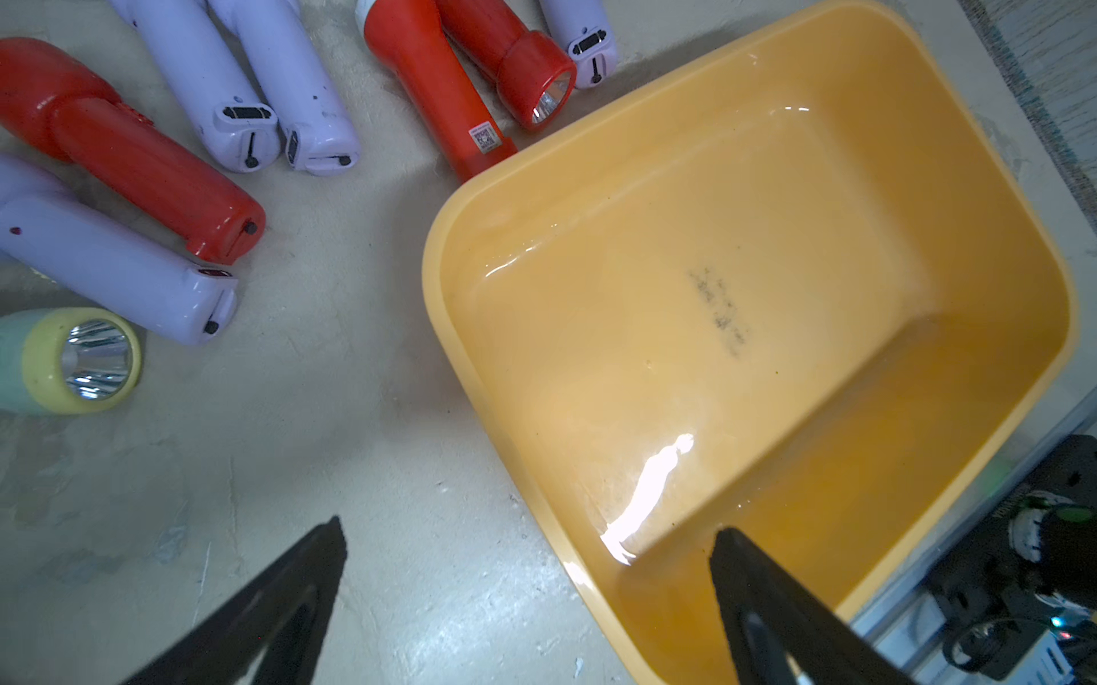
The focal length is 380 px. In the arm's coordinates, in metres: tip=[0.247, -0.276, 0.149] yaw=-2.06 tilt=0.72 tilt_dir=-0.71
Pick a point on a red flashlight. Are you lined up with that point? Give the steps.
Red flashlight: at (150, 174)
Going straight down, the gripper lands at: (490, 480)
Gap right in the picture ~ -0.172 m
Gap up in the picture ~ 0.141 m
Picture right, in the arm's axes = (cos(yaw), sin(yaw)) = (cos(-2.06), sin(-2.06)) = (-0.470, -0.883)
Picture up, in the arm's axes = (-sin(yaw), cos(yaw)) = (0.883, -0.470)
Move = gap right * picture right + gap up * picture up = -0.172 * (-0.470, -0.883) + 0.141 * (0.883, -0.470) = (0.205, 0.086) m
Goal = tip + move = (0.247, -0.276) + (0.205, 0.086) = (0.452, -0.190) m
Length of the move = sqrt(0.205**2 + 0.086**2) = 0.222 m
Lined up (within 0.02 m)? 0.222 >= 0.02, so no
